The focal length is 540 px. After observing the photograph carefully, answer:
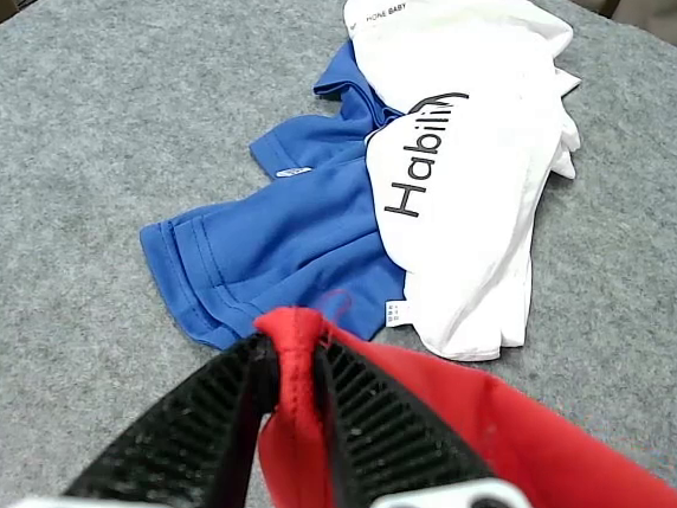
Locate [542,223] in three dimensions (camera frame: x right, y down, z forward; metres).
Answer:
(0.124, -0.019, 0.335)

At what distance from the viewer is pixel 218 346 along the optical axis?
10.91 inches

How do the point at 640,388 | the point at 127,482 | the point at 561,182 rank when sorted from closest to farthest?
1. the point at 127,482
2. the point at 640,388
3. the point at 561,182

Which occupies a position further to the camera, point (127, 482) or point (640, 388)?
point (640, 388)

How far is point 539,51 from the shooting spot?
0.360m

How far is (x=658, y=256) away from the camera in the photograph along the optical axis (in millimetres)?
324

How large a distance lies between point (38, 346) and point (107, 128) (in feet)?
0.507

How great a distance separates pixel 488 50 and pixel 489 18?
0.031 m

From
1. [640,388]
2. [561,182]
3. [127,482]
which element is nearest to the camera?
[127,482]

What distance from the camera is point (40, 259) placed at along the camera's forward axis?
0.310 metres

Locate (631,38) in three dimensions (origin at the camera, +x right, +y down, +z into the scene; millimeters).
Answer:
(218, -161, 414)

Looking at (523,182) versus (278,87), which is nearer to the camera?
(523,182)

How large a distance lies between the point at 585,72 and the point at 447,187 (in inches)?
7.23

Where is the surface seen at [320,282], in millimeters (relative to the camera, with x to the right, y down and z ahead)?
(-10, 16, 294)

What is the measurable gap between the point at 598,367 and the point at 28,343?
0.996ft

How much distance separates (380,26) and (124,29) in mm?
197

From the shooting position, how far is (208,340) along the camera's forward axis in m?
0.280

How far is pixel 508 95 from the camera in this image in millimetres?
326

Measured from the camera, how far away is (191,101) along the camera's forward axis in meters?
0.373

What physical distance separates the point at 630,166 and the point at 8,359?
38.6cm

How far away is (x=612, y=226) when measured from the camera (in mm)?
334

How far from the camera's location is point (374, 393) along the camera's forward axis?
10.7cm
